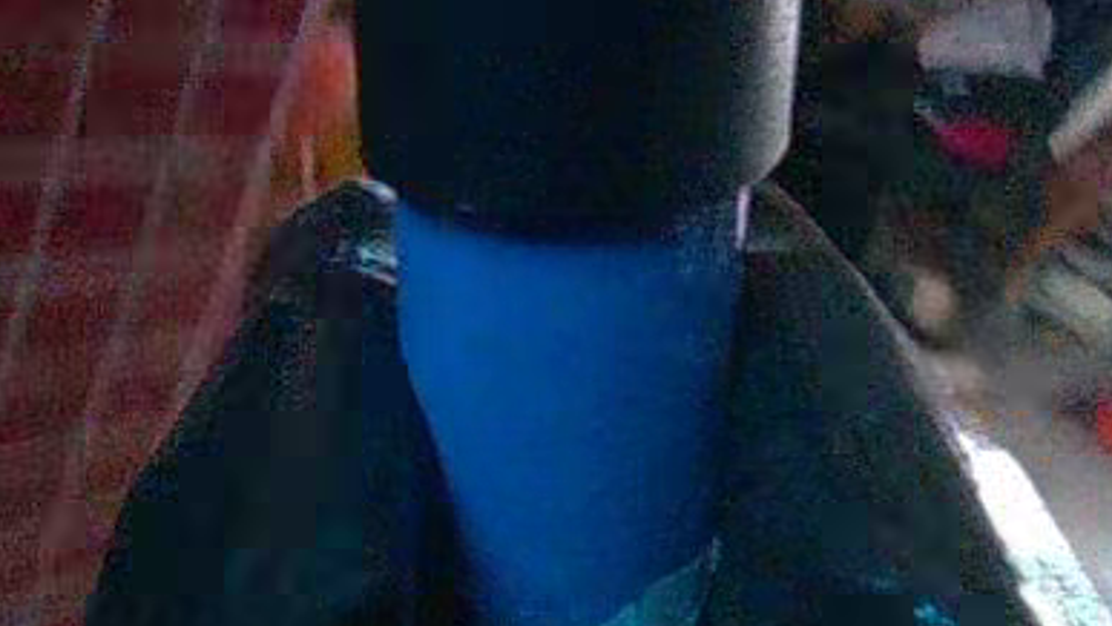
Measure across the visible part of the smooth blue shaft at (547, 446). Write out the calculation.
Real size ≈ 1.6 cm
Opposite edges: (437, 448), (715, 445)
Apparent size = √((715 - 437)² + (448 - 445)²) = 278 px
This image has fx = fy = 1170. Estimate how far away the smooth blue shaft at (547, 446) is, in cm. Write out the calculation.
Distance from the camera = focal length × real size / apparent size = 1170 × 1.6 / 278 = 6.7 cm
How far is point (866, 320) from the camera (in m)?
0.07
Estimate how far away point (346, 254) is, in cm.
7.5
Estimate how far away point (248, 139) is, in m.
0.51
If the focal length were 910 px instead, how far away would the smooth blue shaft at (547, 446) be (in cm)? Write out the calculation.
Distance from the camera = focal length × real size / apparent size = 910 × 1.6 / 278 = 5.2 cm
